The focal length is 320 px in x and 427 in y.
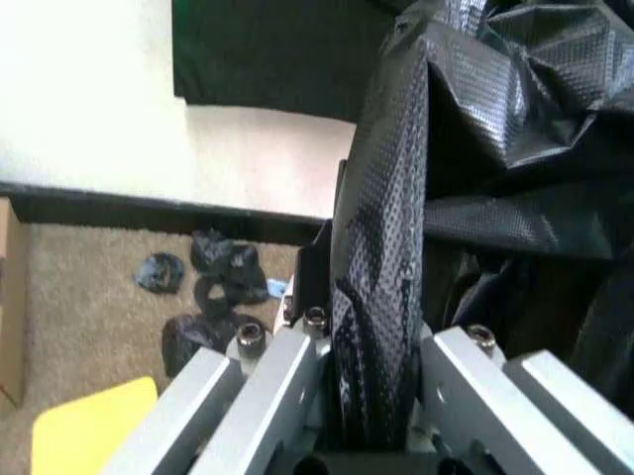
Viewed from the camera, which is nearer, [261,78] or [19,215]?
[261,78]

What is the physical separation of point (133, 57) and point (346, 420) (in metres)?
0.371

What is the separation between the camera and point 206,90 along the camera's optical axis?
32.5 centimetres

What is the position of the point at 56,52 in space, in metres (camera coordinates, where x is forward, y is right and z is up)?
(0.321, -0.263, 0.143)

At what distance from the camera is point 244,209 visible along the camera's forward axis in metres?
0.510

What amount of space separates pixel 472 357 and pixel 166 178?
1.495ft

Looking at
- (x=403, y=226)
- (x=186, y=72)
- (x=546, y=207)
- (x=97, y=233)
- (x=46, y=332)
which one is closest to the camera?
(x=403, y=226)

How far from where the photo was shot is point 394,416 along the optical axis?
80mm

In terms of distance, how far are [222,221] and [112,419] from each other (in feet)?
0.811

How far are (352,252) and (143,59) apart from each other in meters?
0.357

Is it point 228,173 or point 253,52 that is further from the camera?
point 228,173

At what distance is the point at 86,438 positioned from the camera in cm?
32.1

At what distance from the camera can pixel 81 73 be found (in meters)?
0.337

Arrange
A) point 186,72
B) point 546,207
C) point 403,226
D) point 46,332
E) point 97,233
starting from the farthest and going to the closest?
1. point 97,233
2. point 46,332
3. point 186,72
4. point 546,207
5. point 403,226

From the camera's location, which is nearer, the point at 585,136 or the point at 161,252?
the point at 585,136

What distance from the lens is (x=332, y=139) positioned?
448 mm

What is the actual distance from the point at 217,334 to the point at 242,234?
13.7 centimetres

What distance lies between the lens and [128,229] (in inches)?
18.87

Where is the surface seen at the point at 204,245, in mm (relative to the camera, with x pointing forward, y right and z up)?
(499, -173, -6)

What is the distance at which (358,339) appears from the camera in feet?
0.264

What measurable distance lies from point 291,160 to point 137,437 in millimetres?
418

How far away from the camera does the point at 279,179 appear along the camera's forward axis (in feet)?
1.589

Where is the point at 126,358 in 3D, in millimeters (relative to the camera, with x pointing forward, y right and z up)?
(397, -237, -111)
